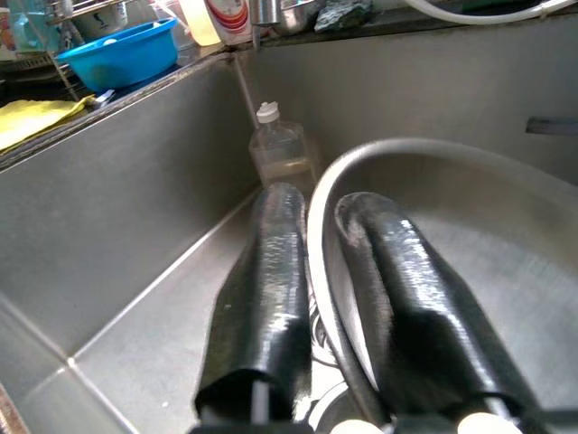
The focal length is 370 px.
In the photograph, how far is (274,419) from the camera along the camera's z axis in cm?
6.1

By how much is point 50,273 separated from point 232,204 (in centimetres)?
25.9

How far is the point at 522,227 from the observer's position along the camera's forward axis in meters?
0.175

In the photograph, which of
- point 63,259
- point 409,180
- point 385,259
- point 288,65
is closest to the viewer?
point 385,259

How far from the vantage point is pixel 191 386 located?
0.359 metres

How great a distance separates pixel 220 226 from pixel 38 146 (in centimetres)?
25.6

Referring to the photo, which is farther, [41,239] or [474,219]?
[41,239]

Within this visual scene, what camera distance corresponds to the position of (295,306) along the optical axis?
0.060 metres

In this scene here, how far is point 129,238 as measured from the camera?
1.482ft

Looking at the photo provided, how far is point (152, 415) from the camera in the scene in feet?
1.136

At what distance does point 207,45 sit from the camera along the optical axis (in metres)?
0.554

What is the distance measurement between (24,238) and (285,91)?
13.90 inches

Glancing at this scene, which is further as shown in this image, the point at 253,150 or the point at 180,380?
the point at 253,150

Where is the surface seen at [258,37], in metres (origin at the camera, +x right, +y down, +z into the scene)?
(-0.040, -0.229, 0.474)

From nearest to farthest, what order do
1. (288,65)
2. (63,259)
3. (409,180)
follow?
(409,180), (63,259), (288,65)

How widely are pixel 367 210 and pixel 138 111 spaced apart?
1.364ft

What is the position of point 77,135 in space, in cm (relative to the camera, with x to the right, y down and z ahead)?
(-22.7, -8.2, 38.7)

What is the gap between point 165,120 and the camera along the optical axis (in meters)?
0.459

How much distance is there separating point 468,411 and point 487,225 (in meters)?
0.137

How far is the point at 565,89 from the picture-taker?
305mm

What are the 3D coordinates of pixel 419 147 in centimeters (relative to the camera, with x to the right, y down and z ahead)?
(5.9, -2.9, 16.4)

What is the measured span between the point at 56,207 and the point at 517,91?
470 millimetres

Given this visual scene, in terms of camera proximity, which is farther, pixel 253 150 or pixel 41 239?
pixel 253 150
